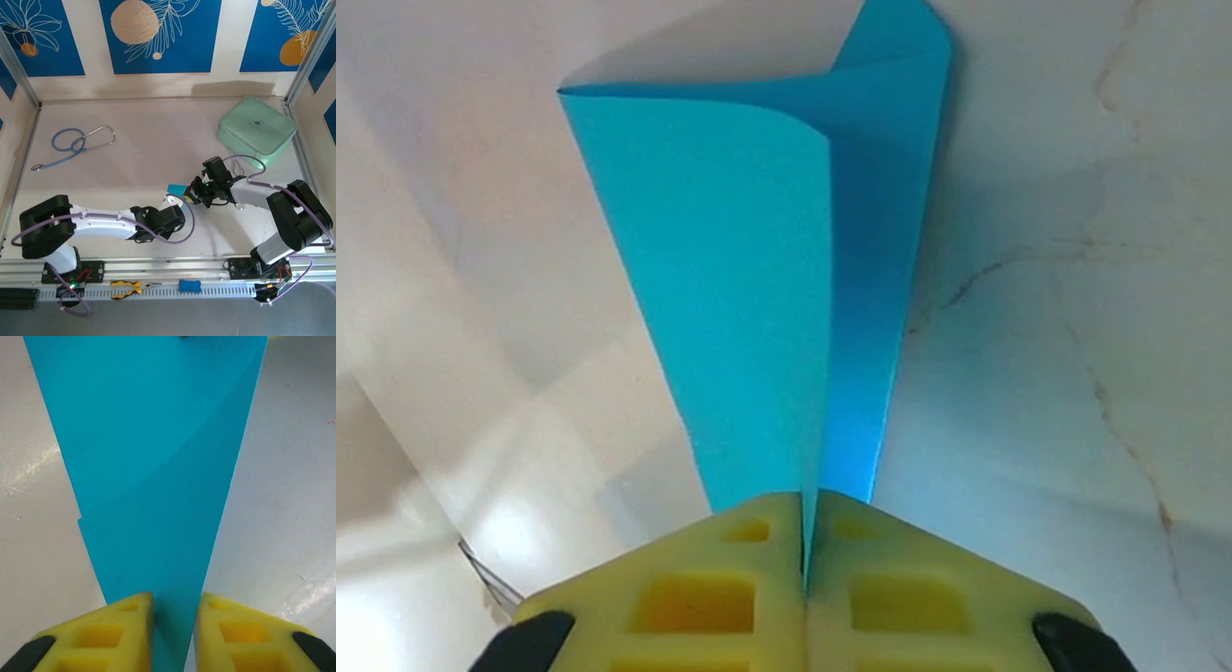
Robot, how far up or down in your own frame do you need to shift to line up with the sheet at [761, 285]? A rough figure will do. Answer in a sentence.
It's 2 cm up.
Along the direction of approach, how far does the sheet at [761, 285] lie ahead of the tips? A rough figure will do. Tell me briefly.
About 3 cm along the axis.
